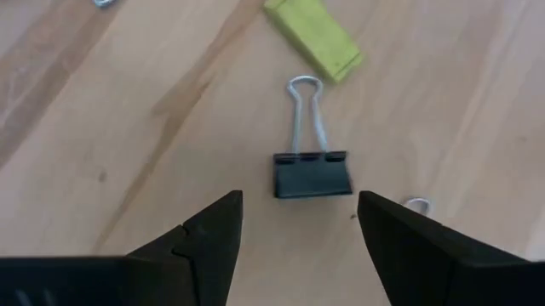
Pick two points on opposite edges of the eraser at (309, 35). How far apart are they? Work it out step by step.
Actual size ≈ 2.2 cm
Opposite edges: (296, 47), (332, 18)
Size in the image = √((332 − 296)² + (47 − 18)²) = 46 px
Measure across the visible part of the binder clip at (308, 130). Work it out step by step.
Actual size ≈ 5.7 cm
Opposite edges: (304, 75), (314, 196)
Size in the image = √((314 − 304)² + (196 − 75)²) = 121 px
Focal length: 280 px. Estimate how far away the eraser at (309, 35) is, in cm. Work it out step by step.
Distance from the camera = focal length × actual size / size in the image = 280 × 2.2 / 46 = 13.4 cm
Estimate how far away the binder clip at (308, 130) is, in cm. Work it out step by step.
Distance from the camera = focal length × actual size / size in the image = 280 × 5.7 / 121 = 13.2 cm
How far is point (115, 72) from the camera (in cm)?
11.4
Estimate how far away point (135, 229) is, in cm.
11.3
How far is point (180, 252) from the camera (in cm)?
6.0
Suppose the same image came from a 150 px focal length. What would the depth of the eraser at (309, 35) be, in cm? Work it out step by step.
Distance from the camera = focal length × actual size / size in the image = 150 × 2.2 / 46 = 7.2 cm
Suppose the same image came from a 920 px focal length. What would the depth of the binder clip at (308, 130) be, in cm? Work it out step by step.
Distance from the camera = focal length × actual size / size in the image = 920 × 5.7 / 121 = 43.3 cm
